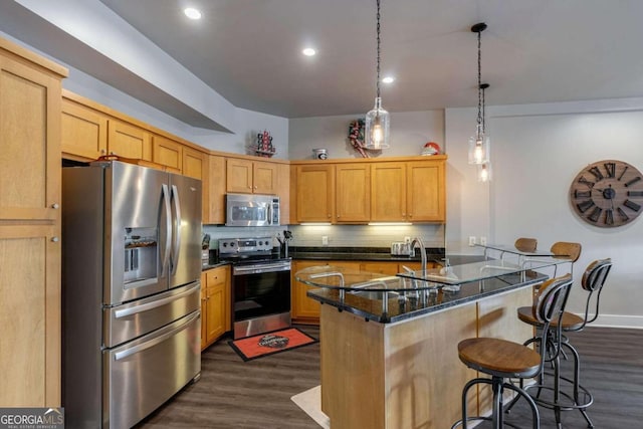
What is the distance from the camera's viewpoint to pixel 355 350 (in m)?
1.86

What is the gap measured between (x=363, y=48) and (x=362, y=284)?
2194 millimetres

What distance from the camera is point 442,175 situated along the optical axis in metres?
4.30

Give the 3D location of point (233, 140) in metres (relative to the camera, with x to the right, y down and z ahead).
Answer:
(-1.26, -1.06, 4.54)

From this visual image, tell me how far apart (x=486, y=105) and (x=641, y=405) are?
143 inches

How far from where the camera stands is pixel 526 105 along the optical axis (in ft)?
14.6

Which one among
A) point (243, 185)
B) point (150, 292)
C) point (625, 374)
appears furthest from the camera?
point (243, 185)

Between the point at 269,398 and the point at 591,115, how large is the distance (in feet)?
17.5

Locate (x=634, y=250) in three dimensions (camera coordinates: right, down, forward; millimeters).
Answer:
(4217, 487, 4285)

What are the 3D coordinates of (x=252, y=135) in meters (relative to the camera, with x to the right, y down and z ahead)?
(-1.02, -1.17, 4.71)

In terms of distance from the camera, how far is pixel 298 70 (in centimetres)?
336

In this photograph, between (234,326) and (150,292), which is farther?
(234,326)

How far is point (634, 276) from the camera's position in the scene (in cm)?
430

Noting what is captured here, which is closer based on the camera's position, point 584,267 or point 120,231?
point 120,231

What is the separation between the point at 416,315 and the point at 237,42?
266 centimetres

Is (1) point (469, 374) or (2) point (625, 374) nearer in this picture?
(1) point (469, 374)

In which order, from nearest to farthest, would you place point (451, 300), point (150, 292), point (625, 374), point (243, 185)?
point (451, 300), point (150, 292), point (625, 374), point (243, 185)

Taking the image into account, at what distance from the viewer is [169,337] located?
2488 millimetres

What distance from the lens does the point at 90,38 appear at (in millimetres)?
2229

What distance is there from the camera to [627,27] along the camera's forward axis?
2.64 meters

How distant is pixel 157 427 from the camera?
2.24 metres

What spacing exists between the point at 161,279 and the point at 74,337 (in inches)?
23.5

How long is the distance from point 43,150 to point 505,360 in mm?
2698
